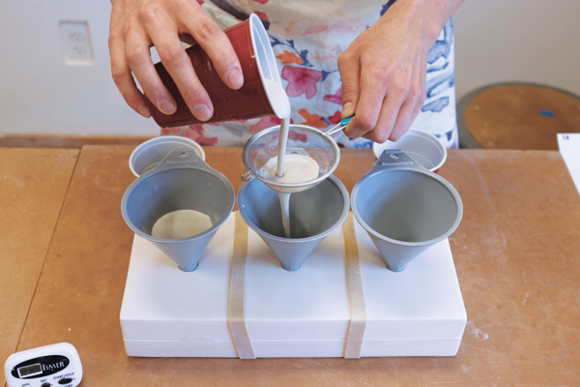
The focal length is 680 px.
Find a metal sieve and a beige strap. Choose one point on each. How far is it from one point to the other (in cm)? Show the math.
Metal sieve: at (294, 146), depth ≈ 60.9 cm
Beige strap: at (239, 292), depth ≈ 58.7 cm
Offset across the image ≈ 13.6 cm
Depth offset = 60.9 - 58.7 = 2.2 cm
Distance = √(offset across the image² + depth offset²) = √(13.6² + 2.2²) = 13.8 cm
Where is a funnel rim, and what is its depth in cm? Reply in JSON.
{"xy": [191, 237], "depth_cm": 55.1}
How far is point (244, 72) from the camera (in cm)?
51.2
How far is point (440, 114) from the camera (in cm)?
79.3
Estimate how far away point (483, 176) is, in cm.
75.8
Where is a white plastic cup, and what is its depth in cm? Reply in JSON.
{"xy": [418, 148], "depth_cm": 72.5}
